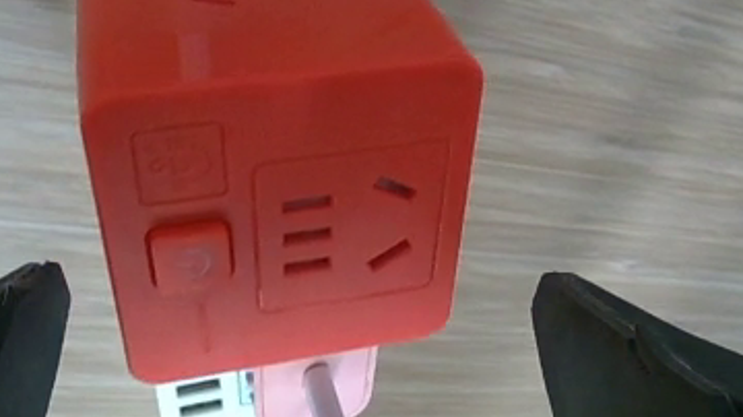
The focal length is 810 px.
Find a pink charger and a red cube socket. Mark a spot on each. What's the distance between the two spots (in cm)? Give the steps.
Pink charger: at (279, 385), depth ≈ 17.2 cm
Red cube socket: at (279, 91), depth ≈ 11.2 cm
Offset in the image plane ≈ 5.5 cm
Depth offset = 17.2 - 11.2 = 6.0 cm
Total distance = √(offset in the image plane² + depth offset²) = √(5.5² + 6.0²) = 8.1 cm
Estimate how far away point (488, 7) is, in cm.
21.7
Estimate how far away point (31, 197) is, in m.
0.218
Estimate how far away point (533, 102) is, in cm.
24.1
